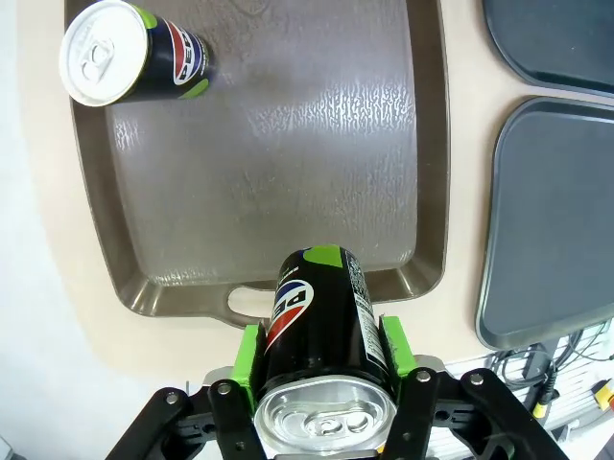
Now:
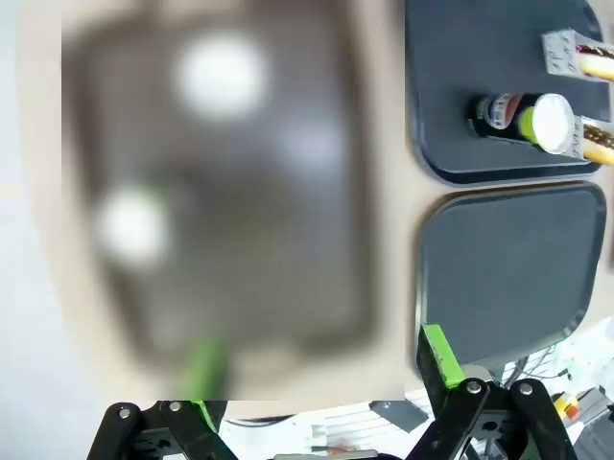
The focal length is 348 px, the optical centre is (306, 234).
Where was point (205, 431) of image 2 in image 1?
on the gripper
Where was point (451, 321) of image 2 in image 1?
[524, 266]
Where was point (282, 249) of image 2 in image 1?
[319, 143]
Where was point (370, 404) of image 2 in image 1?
hidden
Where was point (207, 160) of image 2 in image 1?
[227, 27]
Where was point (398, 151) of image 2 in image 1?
[467, 33]
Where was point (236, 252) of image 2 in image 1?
[258, 145]
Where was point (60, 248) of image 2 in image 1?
[46, 151]
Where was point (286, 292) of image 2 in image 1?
[322, 205]
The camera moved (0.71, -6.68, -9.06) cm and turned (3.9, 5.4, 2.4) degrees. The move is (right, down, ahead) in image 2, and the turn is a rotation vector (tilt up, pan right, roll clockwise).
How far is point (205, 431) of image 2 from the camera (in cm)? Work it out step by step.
Match in image 1: it moves with the camera, so can't triangulate
Estimated depth: about 10.3 cm
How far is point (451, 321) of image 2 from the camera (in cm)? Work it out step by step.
Match in image 1: (524, 266)
Lens distortion: too large to triangulate
Estimated depth: about 41.4 cm
